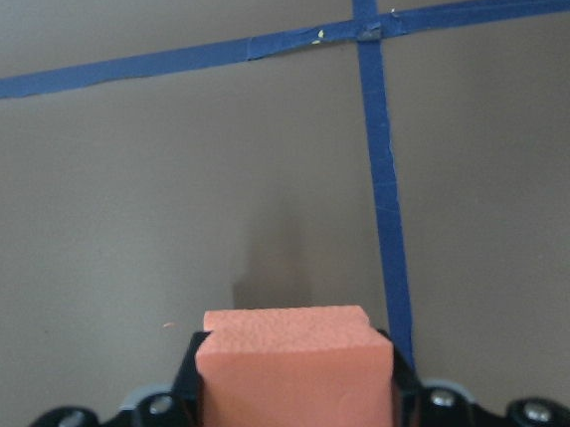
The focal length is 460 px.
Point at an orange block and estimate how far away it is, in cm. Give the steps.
Location: (298, 366)
Endpoints: (197, 366), (392, 366)
Apparent size = 392 - 197 = 195 px
Real size ~ 5.3 cm
Distance from the camera = focal length * real size / apparent size = 460 * 5.3 / 195 = 12.5 cm
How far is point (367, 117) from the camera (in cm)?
19.0
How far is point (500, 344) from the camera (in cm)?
18.8
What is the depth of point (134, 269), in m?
0.202
